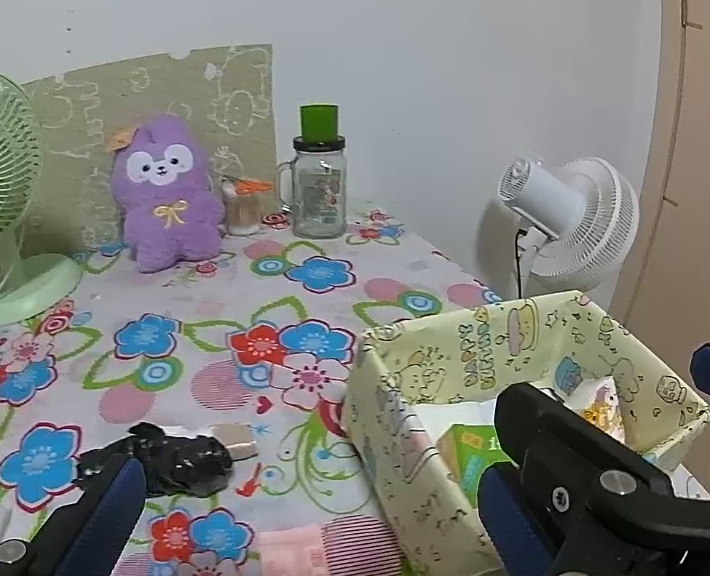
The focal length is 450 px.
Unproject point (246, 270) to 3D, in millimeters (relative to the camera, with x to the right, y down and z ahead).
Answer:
(-135, -22, 552)

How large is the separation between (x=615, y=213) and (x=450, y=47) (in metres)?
0.418

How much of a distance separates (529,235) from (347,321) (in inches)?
20.13

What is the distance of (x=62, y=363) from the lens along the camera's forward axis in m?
0.382

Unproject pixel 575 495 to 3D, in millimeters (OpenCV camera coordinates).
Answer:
(42, 36, 69)

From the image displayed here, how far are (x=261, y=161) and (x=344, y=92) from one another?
181 millimetres

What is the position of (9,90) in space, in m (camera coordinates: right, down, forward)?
(-0.344, -0.219, 0.326)

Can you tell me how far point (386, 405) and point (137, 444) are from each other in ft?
0.539

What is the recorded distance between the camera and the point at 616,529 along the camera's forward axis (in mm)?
54

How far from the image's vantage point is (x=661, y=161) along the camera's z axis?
1.012 metres

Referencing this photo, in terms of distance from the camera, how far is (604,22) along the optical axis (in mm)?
836

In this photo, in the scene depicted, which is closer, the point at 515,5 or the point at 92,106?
the point at 92,106

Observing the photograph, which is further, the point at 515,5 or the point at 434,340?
the point at 515,5

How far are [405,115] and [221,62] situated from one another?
0.336 metres

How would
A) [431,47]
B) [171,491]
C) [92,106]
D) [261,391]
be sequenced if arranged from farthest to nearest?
[431,47] > [92,106] > [261,391] > [171,491]

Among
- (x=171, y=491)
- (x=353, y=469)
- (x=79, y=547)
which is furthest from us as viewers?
(x=353, y=469)

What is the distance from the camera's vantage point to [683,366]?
3.398 feet

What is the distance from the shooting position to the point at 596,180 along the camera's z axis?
767 millimetres

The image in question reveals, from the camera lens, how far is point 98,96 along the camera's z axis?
0.536 metres

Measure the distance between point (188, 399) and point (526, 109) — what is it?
2.874 feet

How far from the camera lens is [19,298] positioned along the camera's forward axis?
0.452 meters

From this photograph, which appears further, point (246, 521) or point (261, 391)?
point (261, 391)

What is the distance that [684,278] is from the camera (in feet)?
3.307
